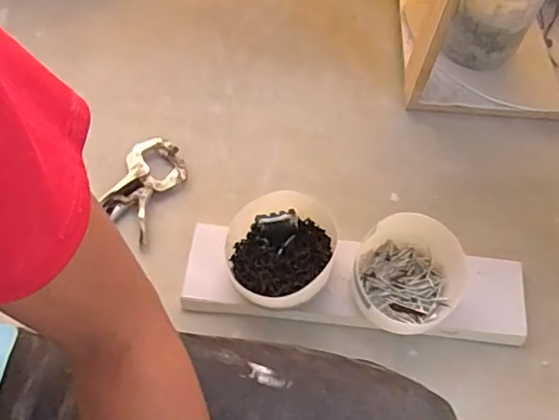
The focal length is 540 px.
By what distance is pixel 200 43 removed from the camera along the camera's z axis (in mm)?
1020

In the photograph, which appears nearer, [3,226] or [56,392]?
[3,226]

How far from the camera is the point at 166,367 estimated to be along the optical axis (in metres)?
0.34

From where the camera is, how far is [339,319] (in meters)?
0.76

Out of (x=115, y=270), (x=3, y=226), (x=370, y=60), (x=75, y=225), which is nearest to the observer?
(x=3, y=226)

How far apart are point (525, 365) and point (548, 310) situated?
96 millimetres

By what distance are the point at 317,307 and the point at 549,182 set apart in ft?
1.45

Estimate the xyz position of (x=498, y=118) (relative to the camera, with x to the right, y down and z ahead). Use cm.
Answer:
(38.5, -16.0, 91.5)

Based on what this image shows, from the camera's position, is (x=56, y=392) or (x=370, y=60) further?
(x=370, y=60)

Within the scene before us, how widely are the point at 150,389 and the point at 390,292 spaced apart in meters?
0.48

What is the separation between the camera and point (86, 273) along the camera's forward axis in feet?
1.02

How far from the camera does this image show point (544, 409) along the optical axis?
2.296 ft

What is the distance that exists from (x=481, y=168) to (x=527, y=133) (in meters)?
0.13

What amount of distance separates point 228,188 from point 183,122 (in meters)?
0.15

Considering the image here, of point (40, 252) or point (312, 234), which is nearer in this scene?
point (40, 252)

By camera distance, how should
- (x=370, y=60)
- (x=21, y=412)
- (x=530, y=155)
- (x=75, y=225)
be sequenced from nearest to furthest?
(x=75, y=225) → (x=21, y=412) → (x=530, y=155) → (x=370, y=60)

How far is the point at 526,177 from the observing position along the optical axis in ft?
2.82

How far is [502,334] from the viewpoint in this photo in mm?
738

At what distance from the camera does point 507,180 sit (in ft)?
2.81

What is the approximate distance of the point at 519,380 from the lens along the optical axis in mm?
725

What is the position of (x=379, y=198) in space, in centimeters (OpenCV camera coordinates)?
(16.2, -1.8, 85.5)

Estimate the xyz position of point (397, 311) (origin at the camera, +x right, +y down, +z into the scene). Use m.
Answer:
(0.166, 0.142, 0.744)

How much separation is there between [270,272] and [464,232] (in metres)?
0.32
